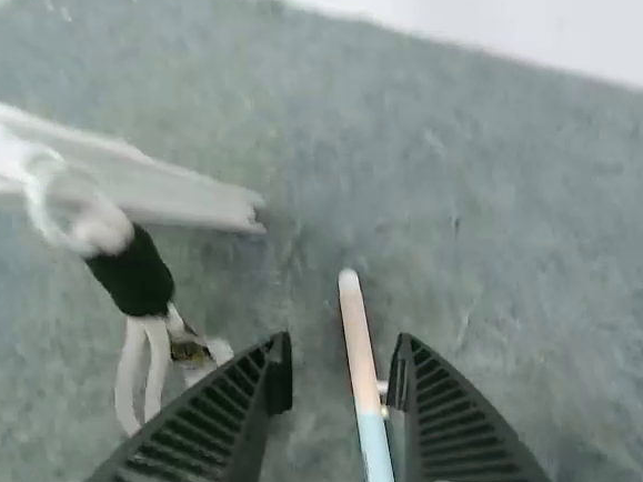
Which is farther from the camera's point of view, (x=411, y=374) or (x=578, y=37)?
(x=578, y=37)

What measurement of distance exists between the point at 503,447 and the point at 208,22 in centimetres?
48.8

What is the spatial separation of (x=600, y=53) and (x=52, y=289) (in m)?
0.446

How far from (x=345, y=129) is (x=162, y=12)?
0.851 ft

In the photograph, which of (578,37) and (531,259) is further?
(578,37)

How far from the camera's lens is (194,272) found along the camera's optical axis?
308 mm

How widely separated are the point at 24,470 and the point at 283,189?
0.212m

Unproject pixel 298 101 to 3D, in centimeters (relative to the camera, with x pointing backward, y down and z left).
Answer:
(-40.5, -11.2, 1.9)

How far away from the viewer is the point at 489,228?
31.3 cm

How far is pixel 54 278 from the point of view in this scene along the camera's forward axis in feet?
0.993

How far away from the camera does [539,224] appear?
0.314m

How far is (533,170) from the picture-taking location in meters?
0.345

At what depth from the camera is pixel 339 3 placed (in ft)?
1.653

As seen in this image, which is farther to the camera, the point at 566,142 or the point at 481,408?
the point at 566,142

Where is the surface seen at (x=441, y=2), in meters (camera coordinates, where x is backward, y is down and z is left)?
(-0.454, -0.215, -0.108)

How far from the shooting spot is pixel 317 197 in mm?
336

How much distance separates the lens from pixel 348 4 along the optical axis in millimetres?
500
